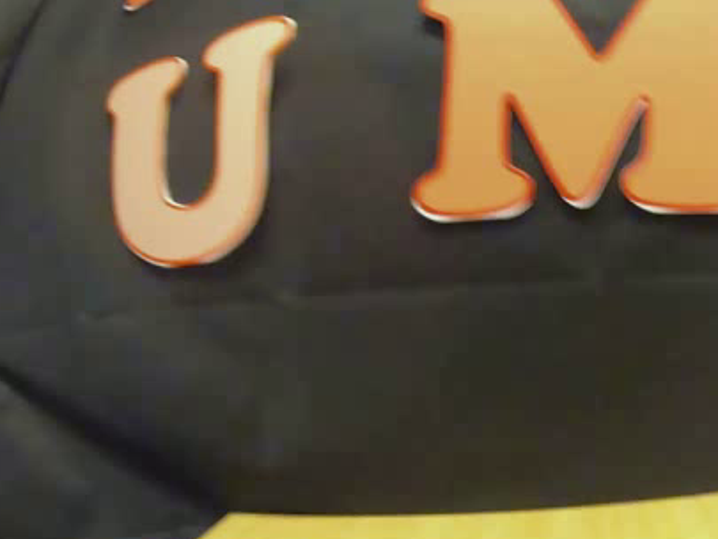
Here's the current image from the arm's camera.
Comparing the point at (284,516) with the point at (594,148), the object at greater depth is the point at (284,516).
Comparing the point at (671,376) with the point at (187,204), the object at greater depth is the point at (187,204).
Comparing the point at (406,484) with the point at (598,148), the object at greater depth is the point at (406,484).
